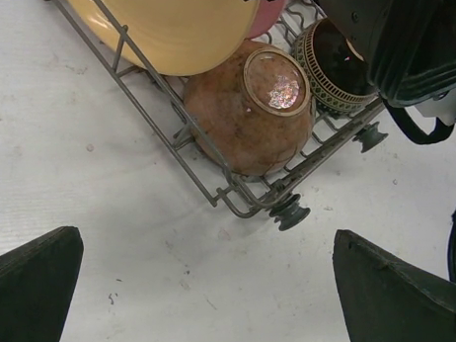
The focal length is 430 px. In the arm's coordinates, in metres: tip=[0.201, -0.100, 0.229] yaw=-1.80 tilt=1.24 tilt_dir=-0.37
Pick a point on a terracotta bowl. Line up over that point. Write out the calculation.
Terracotta bowl: at (248, 98)
Where the gripper would land: (113, 289)
Offset right in the picture ≈ 0.086 m
Offset up in the picture ≈ 0.152 m
Picture right, in the arm's axes = (cos(yaw), sin(yaw)) = (cos(-1.80), sin(-1.80)) = (-0.227, -0.974)
Picture up, in the arm's axes = (-sin(yaw), cos(yaw)) = (0.974, -0.227)
Move = offset right * picture right + offset up * picture up = 0.086 * (-0.227, -0.974) + 0.152 * (0.974, -0.227) = (0.129, -0.118) m
Goal = tip + move = (0.201, -0.100) + (0.129, -0.118) = (0.330, -0.218) m
Length of the move = sqrt(0.129^2 + (-0.118)^2) = 0.175 m
Lined up to begin with (within 0.02 m)? 0.175 >= 0.02, so no
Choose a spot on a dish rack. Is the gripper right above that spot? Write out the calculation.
Dish rack: at (250, 195)
Where the gripper would land: (113, 289)
Offset right in the picture ≈ 0.091 m
Offset up in the picture ≈ 0.073 m
Picture right, in the arm's axes = (cos(yaw), sin(yaw)) = (cos(-1.80), sin(-1.80)) = (-0.227, -0.974)
Picture up, in the arm's axes = (-sin(yaw), cos(yaw)) = (0.974, -0.227)
Move = offset right * picture right + offset up * picture up = 0.091 * (-0.227, -0.974) + 0.073 * (0.974, -0.227) = (0.050, -0.105) m
Goal = tip + move = (0.201, -0.100) + (0.050, -0.105) = (0.251, -0.205) m
Length of the move = sqrt(0.050^2 + (-0.105)^2) = 0.116 m
Lined up (within 0.02 m)? 0.116 >= 0.02, so no
